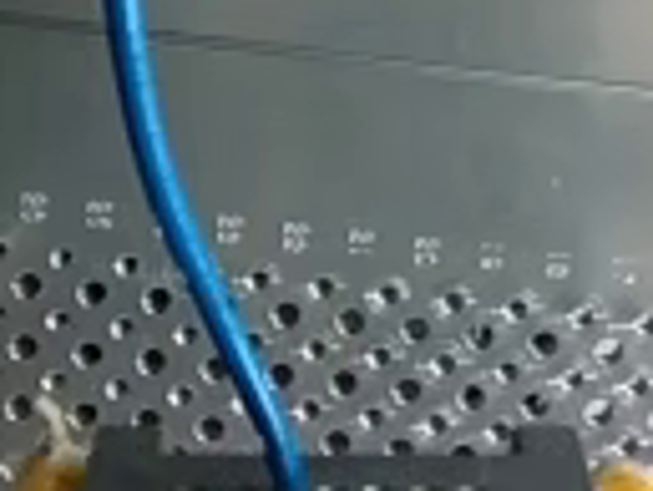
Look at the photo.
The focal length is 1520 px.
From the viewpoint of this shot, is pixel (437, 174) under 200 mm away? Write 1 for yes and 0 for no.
0
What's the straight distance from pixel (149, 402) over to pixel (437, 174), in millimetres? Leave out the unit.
115
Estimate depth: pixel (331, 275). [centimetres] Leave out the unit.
46.3
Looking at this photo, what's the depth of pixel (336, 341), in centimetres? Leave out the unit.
46.8
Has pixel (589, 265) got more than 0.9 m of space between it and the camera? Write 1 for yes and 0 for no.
0
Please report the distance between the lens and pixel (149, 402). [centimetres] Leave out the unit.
47.3
